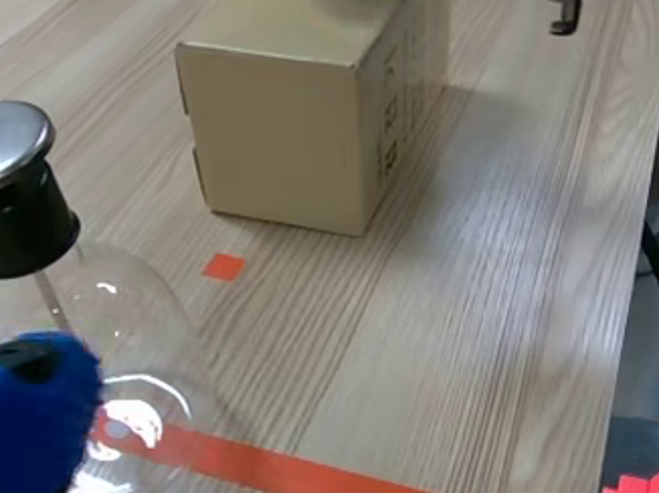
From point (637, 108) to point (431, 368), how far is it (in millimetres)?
261

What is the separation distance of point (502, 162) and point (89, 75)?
32.7 centimetres

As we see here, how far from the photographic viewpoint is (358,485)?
31.8cm

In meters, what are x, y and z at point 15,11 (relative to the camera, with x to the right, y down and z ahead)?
(-0.283, -0.211, 0.733)

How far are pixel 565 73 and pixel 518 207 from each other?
0.156 m

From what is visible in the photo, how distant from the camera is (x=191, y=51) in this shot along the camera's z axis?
0.405 meters

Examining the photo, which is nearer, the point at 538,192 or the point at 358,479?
the point at 358,479

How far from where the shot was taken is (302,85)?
39.3 centimetres

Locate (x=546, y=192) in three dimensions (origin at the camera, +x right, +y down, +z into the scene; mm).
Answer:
(123, -30, 460)

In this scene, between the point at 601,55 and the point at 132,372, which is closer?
the point at 132,372

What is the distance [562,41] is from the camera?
59.8cm

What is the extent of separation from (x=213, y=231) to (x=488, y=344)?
0.569ft

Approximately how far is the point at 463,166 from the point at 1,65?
1.290 ft

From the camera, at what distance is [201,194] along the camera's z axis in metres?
0.486

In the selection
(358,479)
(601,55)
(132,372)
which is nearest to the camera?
(132,372)

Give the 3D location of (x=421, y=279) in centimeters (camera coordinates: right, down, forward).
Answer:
(4.7, 1.8, 41.2)

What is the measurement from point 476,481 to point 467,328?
0.089 meters

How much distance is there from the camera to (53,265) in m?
0.265

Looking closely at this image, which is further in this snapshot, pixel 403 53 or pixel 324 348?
pixel 403 53

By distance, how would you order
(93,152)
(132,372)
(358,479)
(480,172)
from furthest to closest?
1. (93,152)
2. (480,172)
3. (358,479)
4. (132,372)

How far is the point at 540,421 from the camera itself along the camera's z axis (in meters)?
0.335

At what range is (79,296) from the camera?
0.274m

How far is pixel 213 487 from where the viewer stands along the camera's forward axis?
322mm
